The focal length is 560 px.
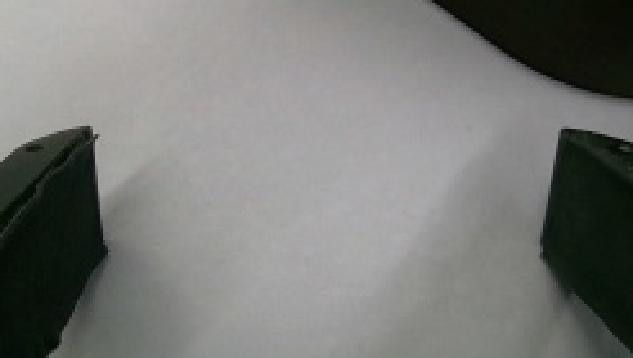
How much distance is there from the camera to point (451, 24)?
0.125m

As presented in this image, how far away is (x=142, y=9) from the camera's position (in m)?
0.122

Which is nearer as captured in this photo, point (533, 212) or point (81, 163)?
point (81, 163)

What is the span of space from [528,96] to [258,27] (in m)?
0.060

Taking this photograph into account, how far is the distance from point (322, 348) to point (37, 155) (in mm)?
55

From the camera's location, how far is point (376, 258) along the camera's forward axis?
0.103m

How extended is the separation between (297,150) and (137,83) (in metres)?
0.037

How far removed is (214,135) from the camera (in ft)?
0.364

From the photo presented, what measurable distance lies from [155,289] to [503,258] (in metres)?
0.062

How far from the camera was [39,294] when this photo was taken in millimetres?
69

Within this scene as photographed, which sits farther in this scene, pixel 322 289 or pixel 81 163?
pixel 322 289

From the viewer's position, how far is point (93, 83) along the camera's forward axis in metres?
0.114

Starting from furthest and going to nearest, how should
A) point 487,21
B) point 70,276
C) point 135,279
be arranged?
point 487,21 > point 135,279 > point 70,276

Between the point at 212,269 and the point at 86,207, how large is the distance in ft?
0.088

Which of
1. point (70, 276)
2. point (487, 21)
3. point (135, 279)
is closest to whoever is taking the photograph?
point (70, 276)

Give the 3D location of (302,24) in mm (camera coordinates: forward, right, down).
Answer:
(123, -3, -35)

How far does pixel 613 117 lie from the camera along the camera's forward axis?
0.118 meters

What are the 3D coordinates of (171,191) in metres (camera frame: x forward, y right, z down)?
(0.105, -0.028, 0.002)

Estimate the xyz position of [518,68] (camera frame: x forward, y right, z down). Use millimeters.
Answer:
(122, 43, -24)

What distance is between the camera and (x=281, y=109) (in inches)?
4.50

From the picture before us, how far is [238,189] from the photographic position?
10.7cm

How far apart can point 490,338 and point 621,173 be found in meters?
0.037
